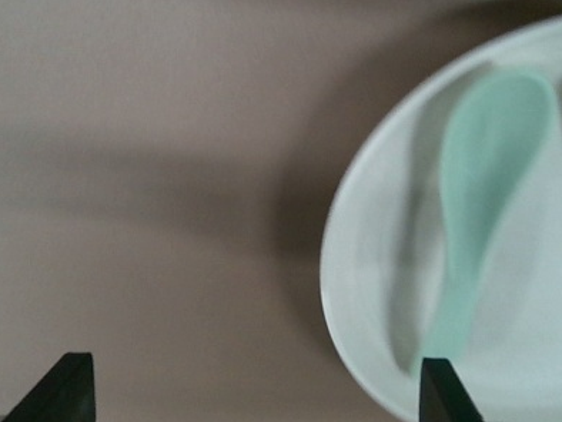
> Depth reading at the surface at x=348, y=378? Round it.
Roughly 11 inches from the viewpoint.
> Which has the lower depth value, the surface at x=70, y=180 or the surface at x=504, y=378?
I'd say the surface at x=70, y=180.
> the depth at the surface at x=107, y=163? Round it.
Depth: 9 inches.
> Give me the depth of the surface at x=190, y=194. Round it.
It's 9 inches away.
> Estimate how far from the lens the surface at x=99, y=334 is. Round it.
The depth is 11 inches.
> What distance is the surface at x=321, y=168 from the camera at? Round it.
Looks like 9 inches.
